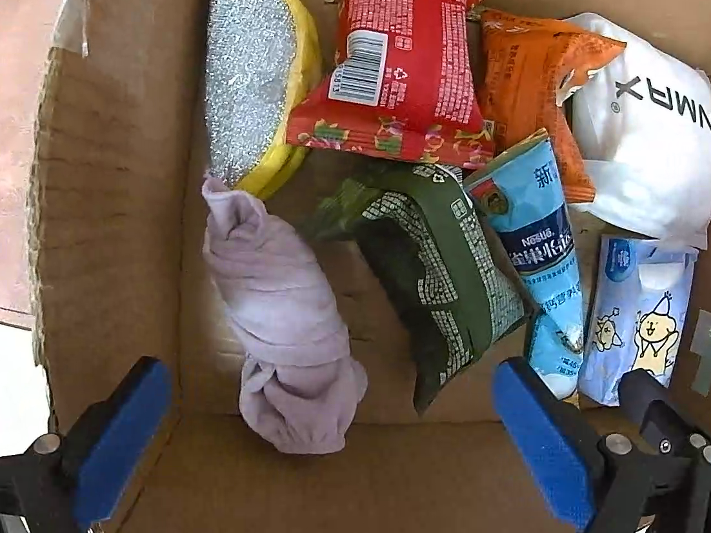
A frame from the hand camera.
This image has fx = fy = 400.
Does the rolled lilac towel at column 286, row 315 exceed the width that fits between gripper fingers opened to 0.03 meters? Yes.
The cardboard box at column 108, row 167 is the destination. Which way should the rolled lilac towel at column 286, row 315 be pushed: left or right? left
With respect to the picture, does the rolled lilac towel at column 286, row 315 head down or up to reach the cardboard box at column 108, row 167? up
